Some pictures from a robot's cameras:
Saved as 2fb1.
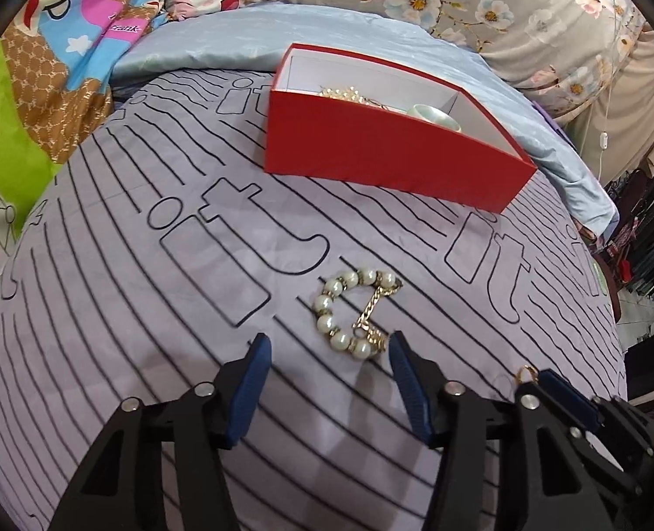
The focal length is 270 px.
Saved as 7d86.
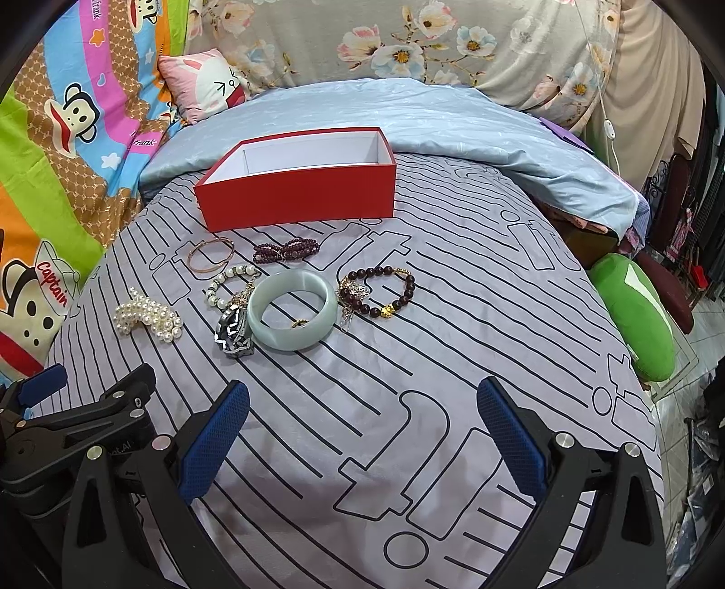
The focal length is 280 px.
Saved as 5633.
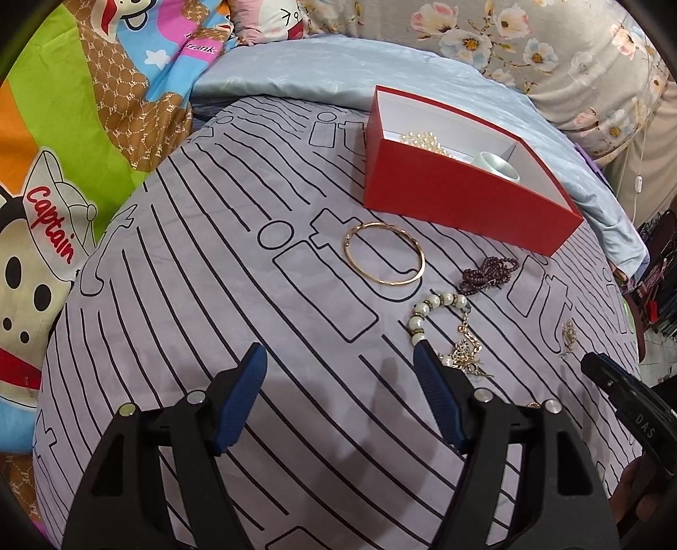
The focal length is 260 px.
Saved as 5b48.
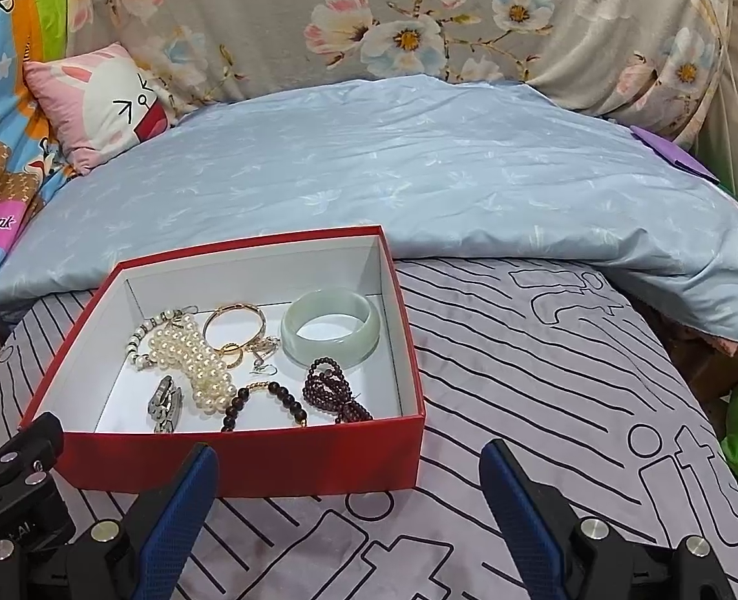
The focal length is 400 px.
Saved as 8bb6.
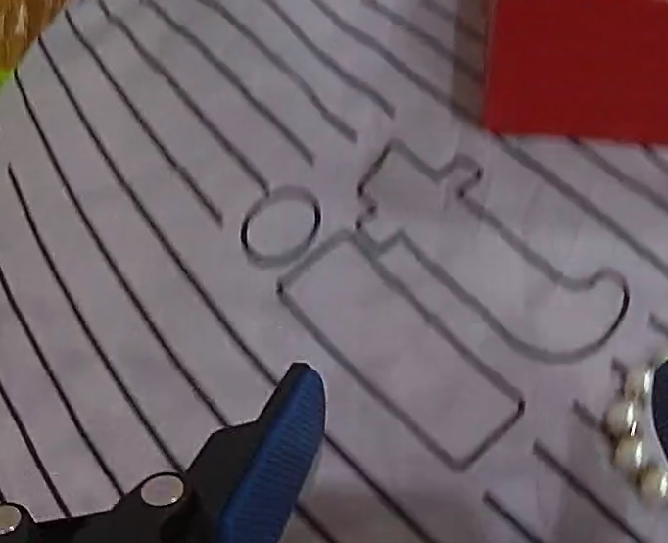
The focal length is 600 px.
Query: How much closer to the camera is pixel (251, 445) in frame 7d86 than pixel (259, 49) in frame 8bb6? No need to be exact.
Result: 8 centimetres.
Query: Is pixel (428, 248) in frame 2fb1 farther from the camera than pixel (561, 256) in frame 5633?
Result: Nope.
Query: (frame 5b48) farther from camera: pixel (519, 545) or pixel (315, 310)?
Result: Pixel (315, 310).
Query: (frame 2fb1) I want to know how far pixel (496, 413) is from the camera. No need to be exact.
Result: 6 centimetres.
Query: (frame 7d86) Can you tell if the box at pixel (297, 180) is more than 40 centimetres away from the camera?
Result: Nope.
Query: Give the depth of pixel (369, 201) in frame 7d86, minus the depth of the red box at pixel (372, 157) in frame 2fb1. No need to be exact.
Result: 12 centimetres.
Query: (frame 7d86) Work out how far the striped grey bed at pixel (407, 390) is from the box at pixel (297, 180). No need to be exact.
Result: 23 centimetres.
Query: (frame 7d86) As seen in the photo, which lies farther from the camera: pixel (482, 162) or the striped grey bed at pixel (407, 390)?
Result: Pixel (482, 162).
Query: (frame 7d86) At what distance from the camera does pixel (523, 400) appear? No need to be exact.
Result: 17 centimetres.
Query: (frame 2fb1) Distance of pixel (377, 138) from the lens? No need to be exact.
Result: 16 centimetres.
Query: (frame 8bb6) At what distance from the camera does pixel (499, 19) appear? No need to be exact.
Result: 16 centimetres.
